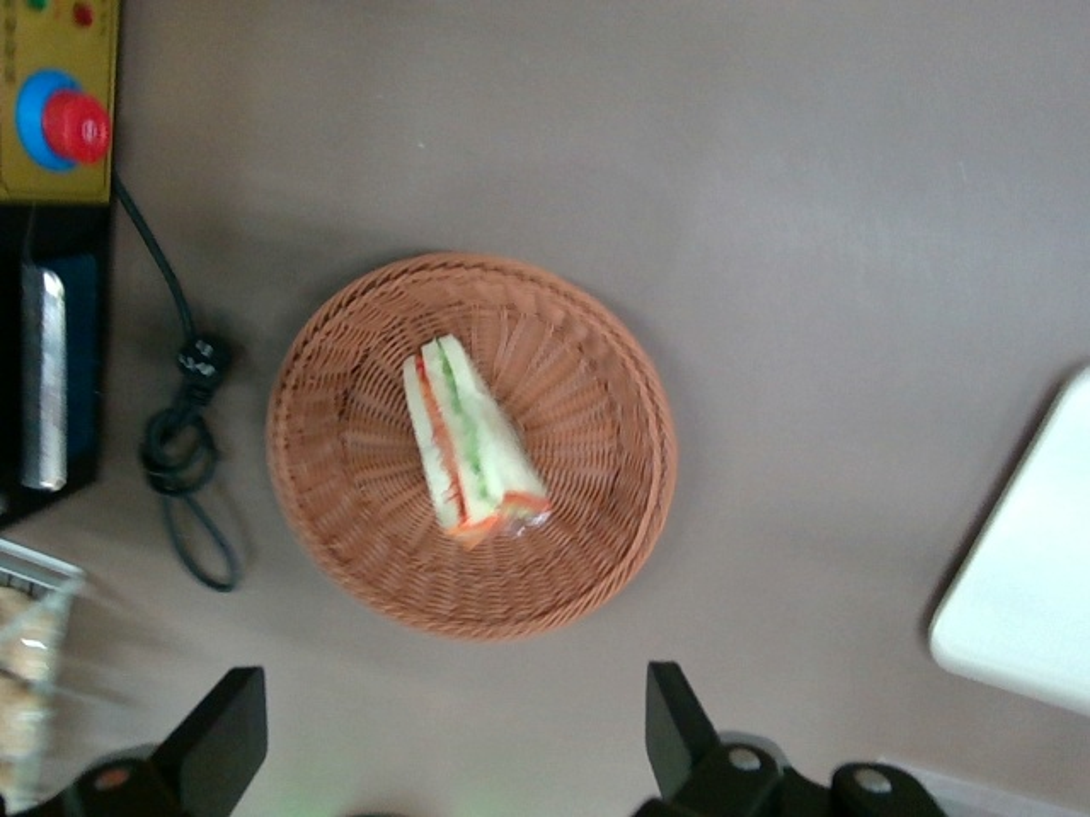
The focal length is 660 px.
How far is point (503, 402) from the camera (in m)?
0.500
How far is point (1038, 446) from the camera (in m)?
0.495
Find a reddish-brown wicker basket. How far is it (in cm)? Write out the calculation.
Position in the image: (566, 370)
Edge pixels: (289, 354), (656, 537)
Size in the image = sqrt((656 - 289)**2 + (537 - 354)**2) = 410 px
Actual size ~ 29.3 cm
Depth = focal length * actual size / size in the image = 660 * 29.3 / 410 = 47.2 cm
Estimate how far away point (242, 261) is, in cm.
49.6
